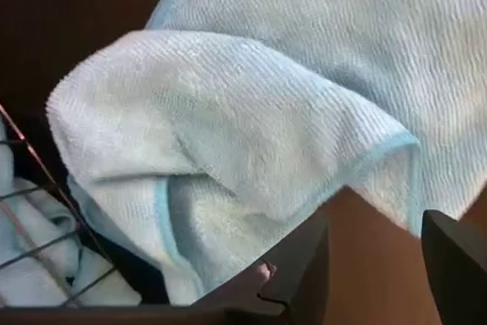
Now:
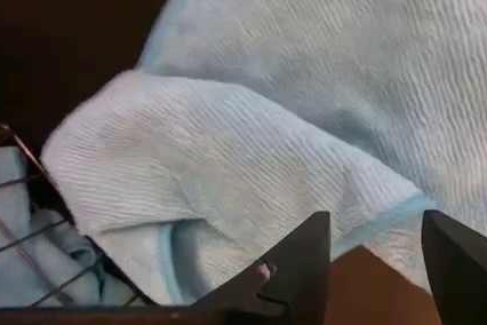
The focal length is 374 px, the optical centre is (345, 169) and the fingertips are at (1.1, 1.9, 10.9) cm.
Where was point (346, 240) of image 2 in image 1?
[339, 177]
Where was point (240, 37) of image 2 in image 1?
out of view
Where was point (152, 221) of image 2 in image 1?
[151, 172]
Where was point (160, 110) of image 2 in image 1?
[174, 56]
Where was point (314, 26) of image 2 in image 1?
out of view
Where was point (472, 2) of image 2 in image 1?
out of view
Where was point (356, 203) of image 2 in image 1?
[355, 136]
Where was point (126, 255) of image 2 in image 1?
[120, 207]
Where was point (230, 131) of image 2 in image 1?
[240, 73]
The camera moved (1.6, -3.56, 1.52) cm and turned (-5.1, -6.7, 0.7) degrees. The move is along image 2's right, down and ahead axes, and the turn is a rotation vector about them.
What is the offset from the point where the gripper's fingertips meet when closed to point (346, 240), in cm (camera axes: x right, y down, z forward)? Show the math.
Same point in image 1: (339, 177)
Lens distortion: small
Corrected for the turn = (339, 177) rotated by (5.1, 6.7, -0.7) degrees = (383, 143)
Disparity in y = 143 - 240 = -97 px
Pixels from centre = 143 - 169 = -26 px
Depth = (focal length * move down - pixels from centre * move ahead) / disparity = (374 * (-3.56) - (-26) * 1.52) / (-97) = (-1331.44 - (-39.52)) / (-97) = -1291.92 / (-97) = 13.3 cm
Right of the camera = (x - centre x) * depth / focal length = (346 - 345) * 13.3 / 374 = 0.0 cm
Down from the camera = (y - centre y) * depth / focal length = (240 - 169) * 13.3 / 374 = 2.5 cm
From the fingertips = (right, down, depth) - fingertips = (0.0, 2.5, 13.3) - (1.1, 1.9, 10.9) = (-1.1, 0.6, 2.4) cm
Would the fingertips close on that exact spot? no
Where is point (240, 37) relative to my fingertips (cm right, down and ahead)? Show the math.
Same point in image 1: out of view, so can't triangulate
Depth by eye ~ 14.6 cm
Right of the camera = (x - centre x) * depth / focal length = (240 - 345) * 14.6 / 374 = -4.1 cm
Down from the camera = (y - centre y) * depth / focal length = (37 - 169) * 14.6 / 374 = -5.2 cm
From the fingertips = (right, down, depth) - fingertips = (-4.1, -5.2, 14.6) - (1.1, 1.9, 10.9) = (-5.2, -7.1, 3.7) cm
Would the fingertips close on that exact spot? no
